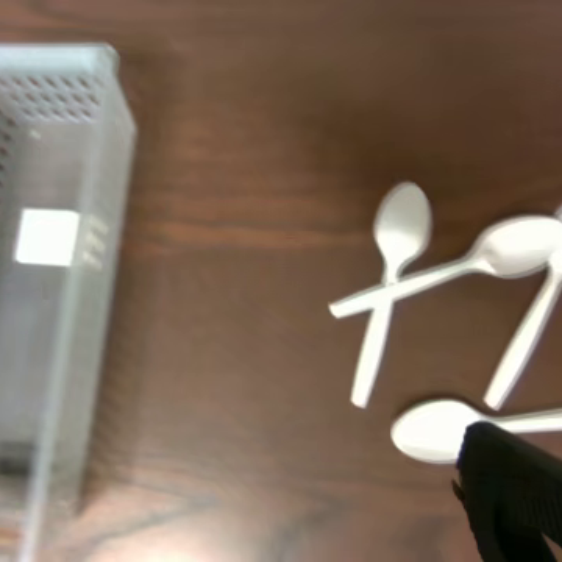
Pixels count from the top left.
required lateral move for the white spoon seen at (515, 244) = right
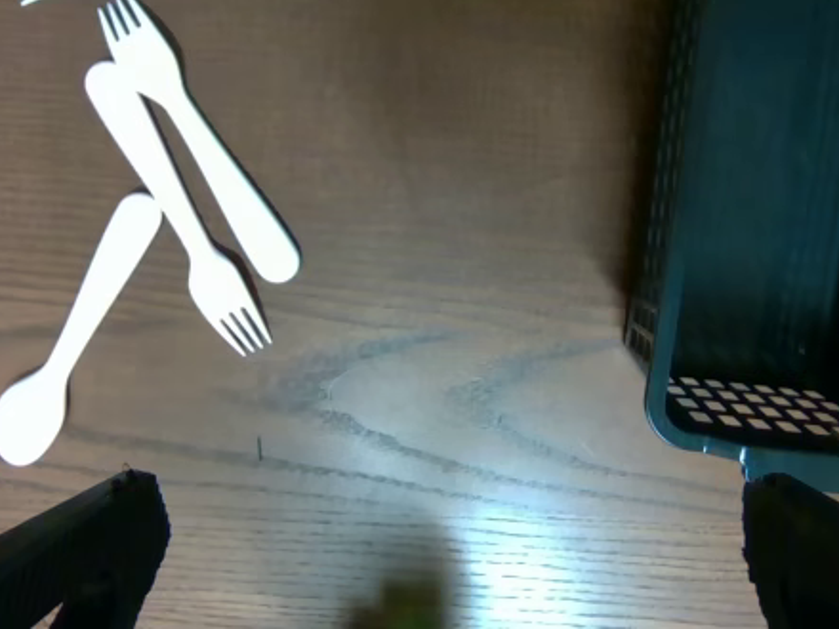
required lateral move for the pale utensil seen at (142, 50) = left
